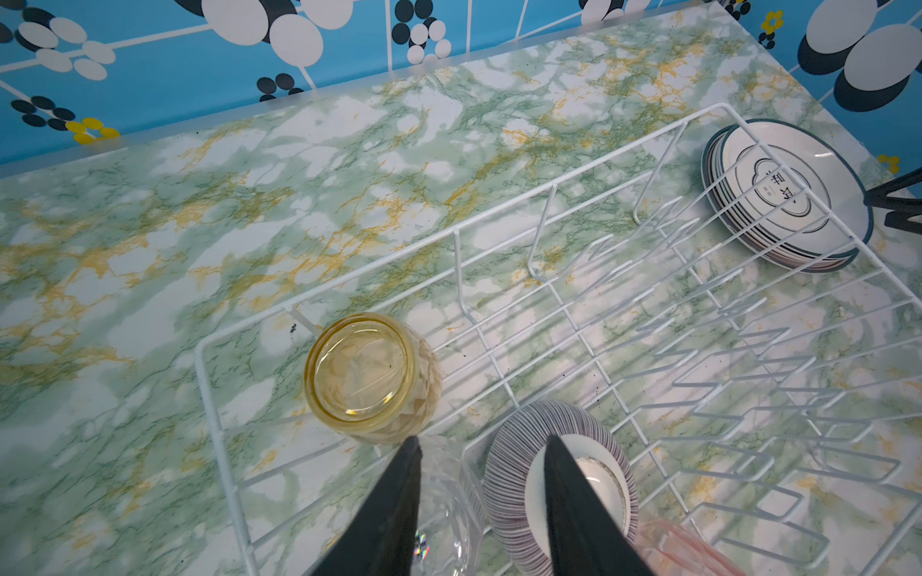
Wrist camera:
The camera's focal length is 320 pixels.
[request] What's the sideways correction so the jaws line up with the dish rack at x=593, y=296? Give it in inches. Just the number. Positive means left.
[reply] -4.8
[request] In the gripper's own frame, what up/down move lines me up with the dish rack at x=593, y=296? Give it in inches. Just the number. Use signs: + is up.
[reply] -3.6
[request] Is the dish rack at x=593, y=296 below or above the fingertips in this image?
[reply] above
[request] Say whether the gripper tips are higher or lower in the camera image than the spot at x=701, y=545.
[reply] higher
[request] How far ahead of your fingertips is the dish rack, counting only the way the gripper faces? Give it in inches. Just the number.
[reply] 9.0
